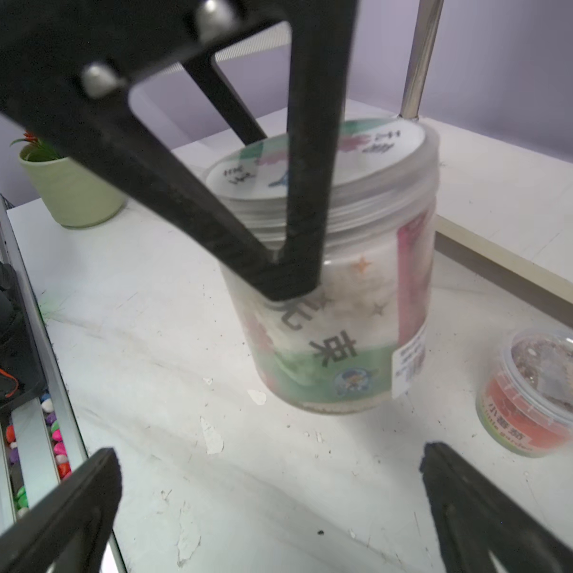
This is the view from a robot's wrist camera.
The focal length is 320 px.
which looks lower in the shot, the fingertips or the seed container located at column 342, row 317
The fingertips.
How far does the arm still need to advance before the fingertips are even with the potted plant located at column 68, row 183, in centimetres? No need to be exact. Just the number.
34
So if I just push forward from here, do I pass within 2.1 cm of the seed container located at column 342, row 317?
Nope.
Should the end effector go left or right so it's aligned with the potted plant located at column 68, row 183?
left
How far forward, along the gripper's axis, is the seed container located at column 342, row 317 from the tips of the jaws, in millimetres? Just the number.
26
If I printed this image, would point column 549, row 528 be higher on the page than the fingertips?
Nope.
